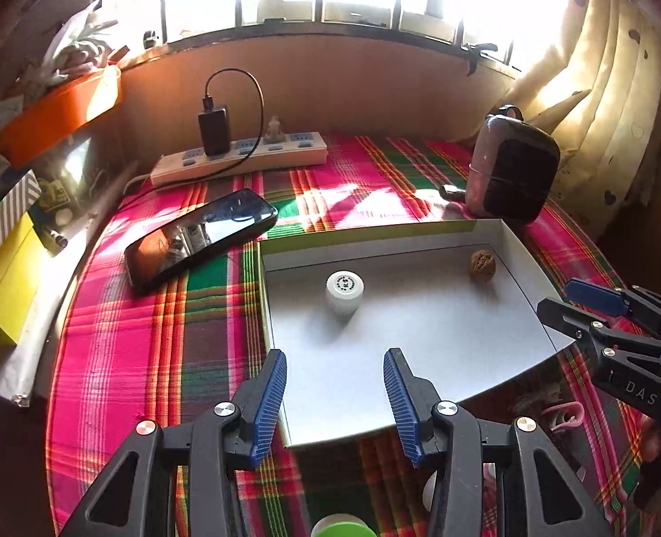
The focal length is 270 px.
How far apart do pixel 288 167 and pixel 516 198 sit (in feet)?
0.982

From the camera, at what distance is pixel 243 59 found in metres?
0.358

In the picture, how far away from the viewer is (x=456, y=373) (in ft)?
0.559

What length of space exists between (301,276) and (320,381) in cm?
8.9

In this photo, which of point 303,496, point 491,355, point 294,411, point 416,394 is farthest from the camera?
point 491,355

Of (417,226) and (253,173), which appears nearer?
(417,226)

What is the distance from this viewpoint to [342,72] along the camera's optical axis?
0.404 meters

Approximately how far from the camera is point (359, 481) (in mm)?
123

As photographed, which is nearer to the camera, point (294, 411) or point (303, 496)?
point (303, 496)

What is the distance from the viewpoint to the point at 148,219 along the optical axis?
281mm

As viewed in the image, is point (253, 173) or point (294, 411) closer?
point (294, 411)

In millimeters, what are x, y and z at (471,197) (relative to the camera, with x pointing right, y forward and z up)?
(169, 293, 88)

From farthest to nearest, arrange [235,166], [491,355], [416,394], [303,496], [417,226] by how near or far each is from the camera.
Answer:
[235,166] > [417,226] > [491,355] > [303,496] > [416,394]

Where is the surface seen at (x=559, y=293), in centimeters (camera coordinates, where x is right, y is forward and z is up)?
(25.8, 23.0, -2.3)

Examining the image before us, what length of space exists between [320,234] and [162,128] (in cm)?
44.3

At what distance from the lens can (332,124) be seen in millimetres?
472

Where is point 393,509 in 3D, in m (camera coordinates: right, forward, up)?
(0.036, 0.110, -0.138)

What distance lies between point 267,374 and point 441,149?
51.2 centimetres

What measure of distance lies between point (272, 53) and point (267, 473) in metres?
0.550

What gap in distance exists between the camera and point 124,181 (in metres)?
0.378

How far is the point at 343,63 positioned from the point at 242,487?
0.569 meters

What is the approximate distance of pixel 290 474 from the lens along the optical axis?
125mm

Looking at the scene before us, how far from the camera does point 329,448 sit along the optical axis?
13.7 centimetres
